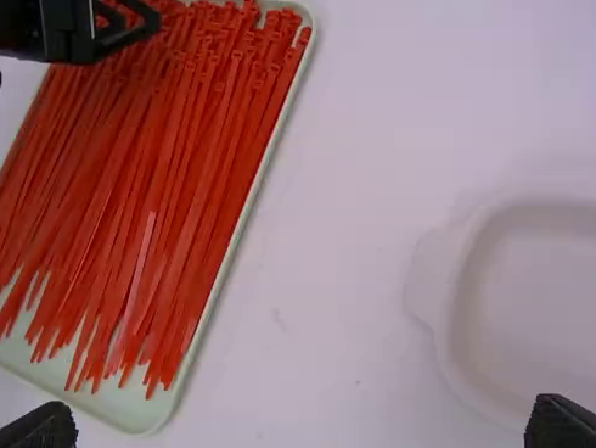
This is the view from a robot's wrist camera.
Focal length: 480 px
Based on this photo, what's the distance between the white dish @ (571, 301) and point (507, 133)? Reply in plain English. Somewhere around 12.5 cm.
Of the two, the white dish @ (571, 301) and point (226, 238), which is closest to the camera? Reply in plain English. The nearer one is the white dish @ (571, 301).
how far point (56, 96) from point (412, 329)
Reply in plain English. My estimate is 39.7 cm.
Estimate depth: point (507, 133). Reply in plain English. It's 34.5 cm away.
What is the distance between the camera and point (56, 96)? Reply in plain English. Roughly 46.8 cm from the viewpoint.
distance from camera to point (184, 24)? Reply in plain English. 44.5 cm.
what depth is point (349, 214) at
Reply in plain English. It's 36.0 cm away.
